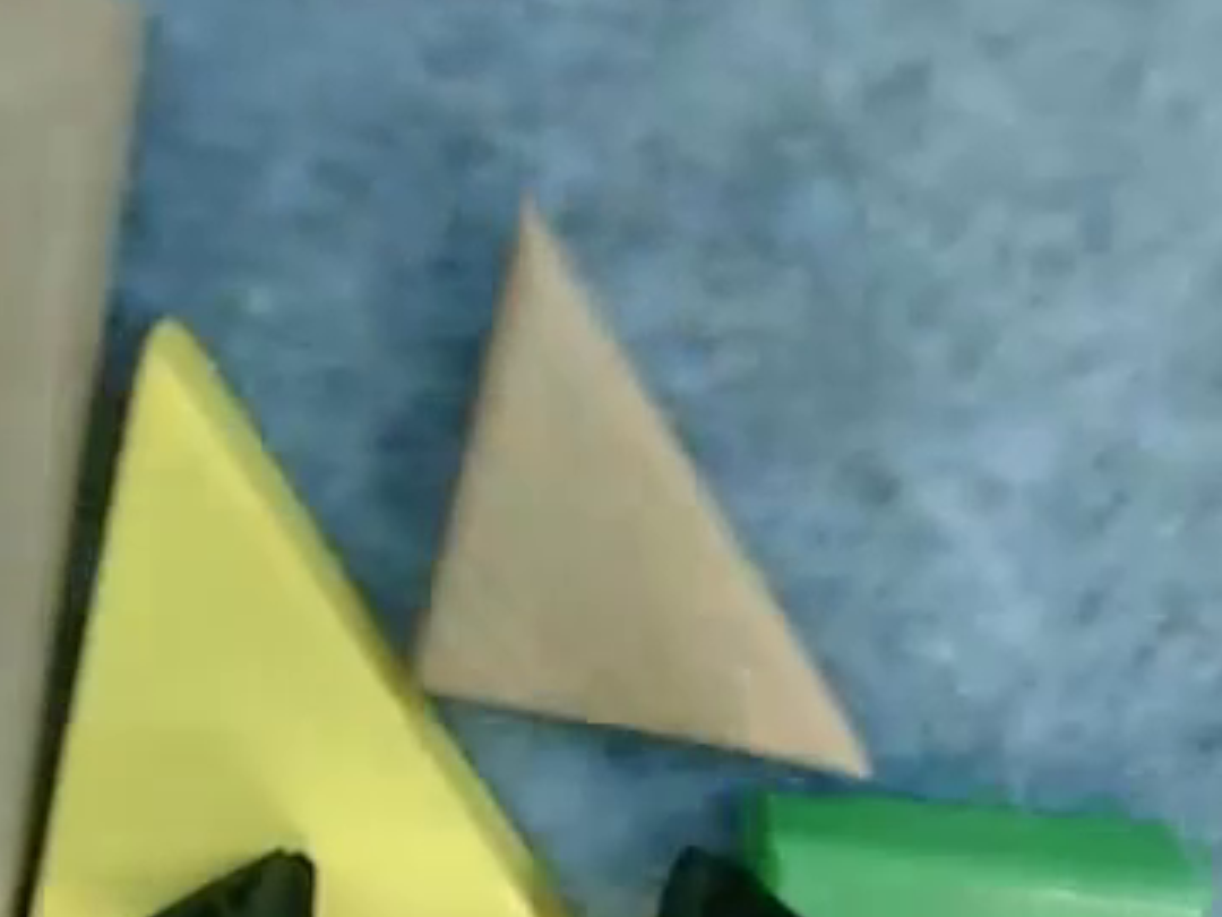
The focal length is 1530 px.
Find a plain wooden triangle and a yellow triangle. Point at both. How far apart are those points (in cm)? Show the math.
Plain wooden triangle: at (595, 565), depth ≈ 10.5 cm
Yellow triangle: at (252, 752), depth ≈ 11.4 cm
Gap in the image plane ≈ 2.8 cm
Depth gap = 11.4 − 10.5 = 0.9 cm
Total distance = √(gap in the image plane² + depth gap²) = √(2.8² + 0.9²) = 2.9 cm
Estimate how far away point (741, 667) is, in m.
0.108
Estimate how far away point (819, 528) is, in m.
0.112
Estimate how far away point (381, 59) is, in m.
0.098
